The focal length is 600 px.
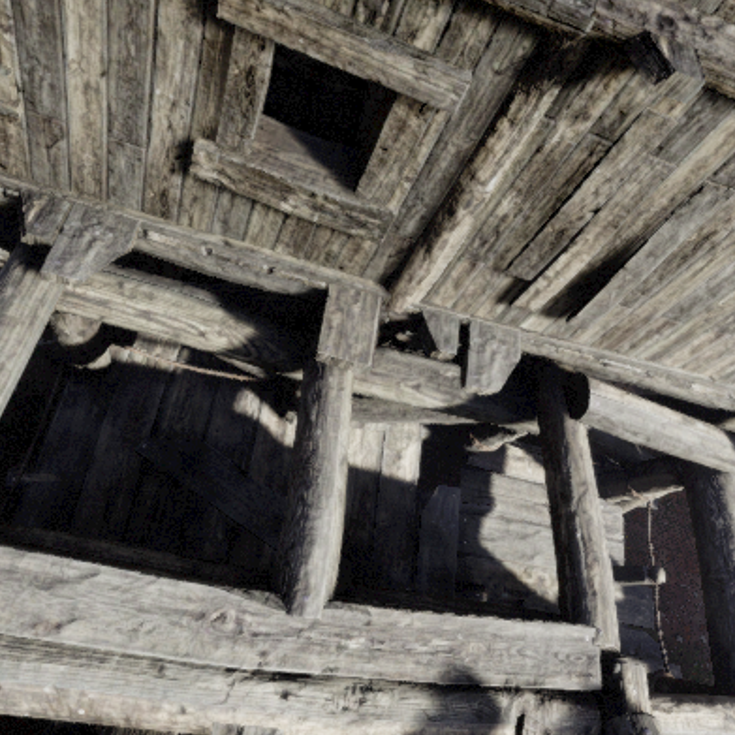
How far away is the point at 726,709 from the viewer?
4777mm

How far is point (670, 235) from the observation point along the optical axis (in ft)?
12.8

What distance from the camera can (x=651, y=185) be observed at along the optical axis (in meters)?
3.55

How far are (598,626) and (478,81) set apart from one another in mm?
3771

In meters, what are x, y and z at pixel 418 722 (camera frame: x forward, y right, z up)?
(3.79, 0.31, -2.05)

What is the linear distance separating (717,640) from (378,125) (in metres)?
5.78

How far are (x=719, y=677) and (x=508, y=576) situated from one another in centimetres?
247

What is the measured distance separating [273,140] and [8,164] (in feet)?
5.99

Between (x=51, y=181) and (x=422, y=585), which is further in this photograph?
(x=422, y=585)

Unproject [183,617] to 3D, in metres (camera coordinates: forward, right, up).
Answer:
(3.60, -1.01, -1.36)

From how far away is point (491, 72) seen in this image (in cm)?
308

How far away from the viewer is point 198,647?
358 centimetres

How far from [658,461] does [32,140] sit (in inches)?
281

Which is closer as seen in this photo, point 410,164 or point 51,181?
point 410,164

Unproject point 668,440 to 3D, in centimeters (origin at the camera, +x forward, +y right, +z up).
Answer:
(550, 277, -65)

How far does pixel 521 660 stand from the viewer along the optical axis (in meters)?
4.16

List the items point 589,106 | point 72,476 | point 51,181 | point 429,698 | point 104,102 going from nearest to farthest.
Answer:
point 589,106 → point 104,102 → point 429,698 → point 51,181 → point 72,476

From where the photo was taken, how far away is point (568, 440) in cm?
516

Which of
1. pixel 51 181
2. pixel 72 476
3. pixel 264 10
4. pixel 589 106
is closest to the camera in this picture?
pixel 264 10

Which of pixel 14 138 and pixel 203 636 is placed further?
pixel 14 138

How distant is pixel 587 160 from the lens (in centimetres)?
349

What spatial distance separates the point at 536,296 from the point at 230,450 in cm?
405

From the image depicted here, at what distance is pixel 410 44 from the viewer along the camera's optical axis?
301 centimetres
